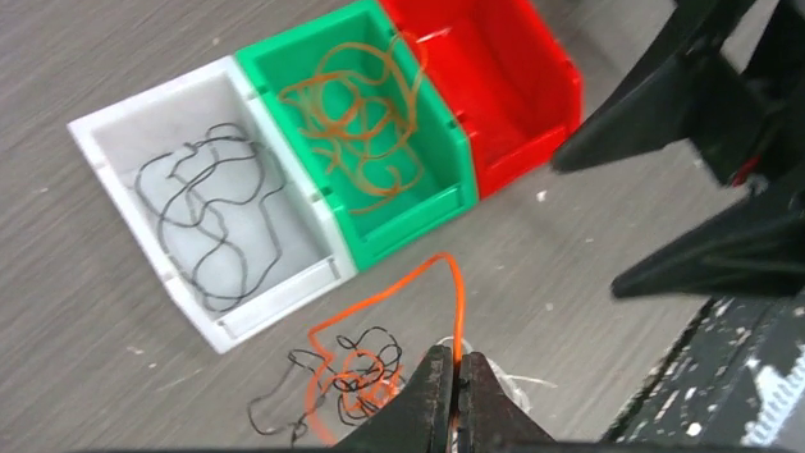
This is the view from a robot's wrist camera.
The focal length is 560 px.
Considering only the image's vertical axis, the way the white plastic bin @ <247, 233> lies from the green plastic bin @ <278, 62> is down.
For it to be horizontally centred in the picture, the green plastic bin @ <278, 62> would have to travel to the right.
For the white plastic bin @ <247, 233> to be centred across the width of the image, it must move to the right.
